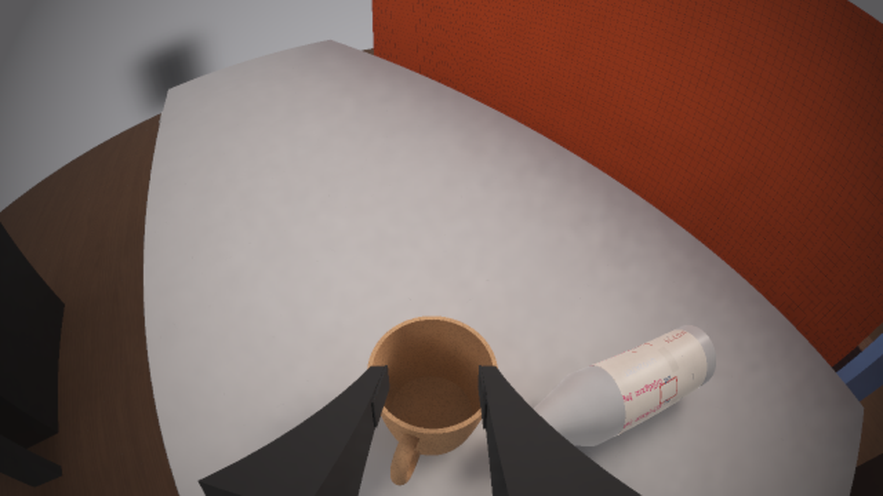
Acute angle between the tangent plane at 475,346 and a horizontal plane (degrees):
89
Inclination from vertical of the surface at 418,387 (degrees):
89
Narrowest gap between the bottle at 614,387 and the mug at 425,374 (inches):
0.6
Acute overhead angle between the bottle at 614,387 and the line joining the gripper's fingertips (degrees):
16
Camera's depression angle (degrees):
46
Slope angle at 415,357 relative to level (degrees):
88
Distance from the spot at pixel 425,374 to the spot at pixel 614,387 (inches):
5.7
